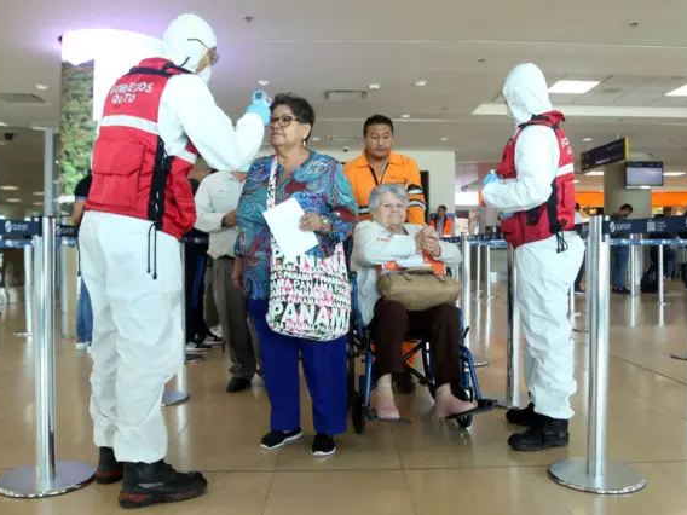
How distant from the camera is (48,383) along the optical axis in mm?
2081

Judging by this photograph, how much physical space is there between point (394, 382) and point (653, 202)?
27.2 meters

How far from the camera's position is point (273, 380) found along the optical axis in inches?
95.6

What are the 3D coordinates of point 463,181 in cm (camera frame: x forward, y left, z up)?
(2281, -461, 289)

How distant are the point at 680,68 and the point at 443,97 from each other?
3.32m

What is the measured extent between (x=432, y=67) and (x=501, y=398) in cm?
573

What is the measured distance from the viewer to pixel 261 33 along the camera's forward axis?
6588 millimetres

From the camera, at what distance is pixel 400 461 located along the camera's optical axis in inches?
90.2

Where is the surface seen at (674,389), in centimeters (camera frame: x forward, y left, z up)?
(336, -188, -75)

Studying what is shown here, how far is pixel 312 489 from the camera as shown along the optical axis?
203 cm

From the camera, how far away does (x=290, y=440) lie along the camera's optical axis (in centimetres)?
249

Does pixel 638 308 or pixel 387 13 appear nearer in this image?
pixel 387 13

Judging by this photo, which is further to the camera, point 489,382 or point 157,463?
point 489,382

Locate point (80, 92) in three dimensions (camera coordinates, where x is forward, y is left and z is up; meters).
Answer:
(6.46, 2.83, 1.77)

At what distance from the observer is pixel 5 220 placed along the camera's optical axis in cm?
205

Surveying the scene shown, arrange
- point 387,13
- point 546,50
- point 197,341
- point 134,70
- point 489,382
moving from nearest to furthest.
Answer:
point 134,70
point 489,382
point 197,341
point 387,13
point 546,50

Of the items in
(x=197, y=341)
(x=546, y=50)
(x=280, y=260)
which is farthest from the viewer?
(x=546, y=50)

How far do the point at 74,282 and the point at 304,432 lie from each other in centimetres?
432

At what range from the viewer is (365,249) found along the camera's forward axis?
2.83m

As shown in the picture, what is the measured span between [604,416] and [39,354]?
1.96 m

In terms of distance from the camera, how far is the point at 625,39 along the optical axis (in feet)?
22.2

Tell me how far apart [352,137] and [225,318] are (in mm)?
9960

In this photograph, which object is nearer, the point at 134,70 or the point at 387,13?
the point at 134,70
